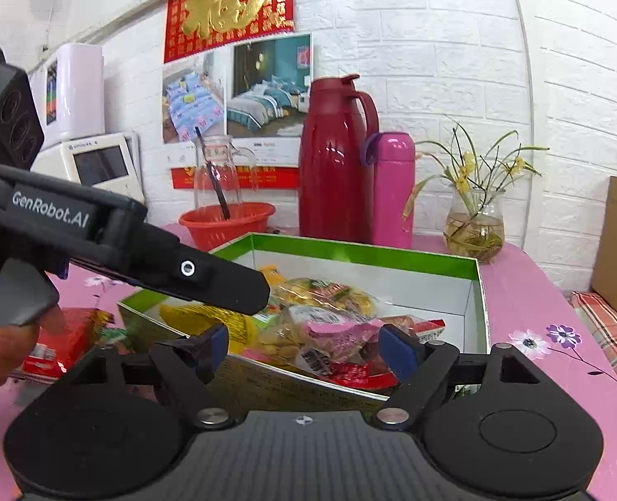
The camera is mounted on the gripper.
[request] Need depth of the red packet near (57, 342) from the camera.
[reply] 0.173 meters.
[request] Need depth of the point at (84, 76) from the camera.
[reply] 0.550 meters.
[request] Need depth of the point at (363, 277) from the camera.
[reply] 0.338 meters.
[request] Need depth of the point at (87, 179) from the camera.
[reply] 0.592 meters.
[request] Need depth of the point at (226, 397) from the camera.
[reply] 0.185 meters.
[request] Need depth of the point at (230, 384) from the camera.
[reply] 0.175 meters.
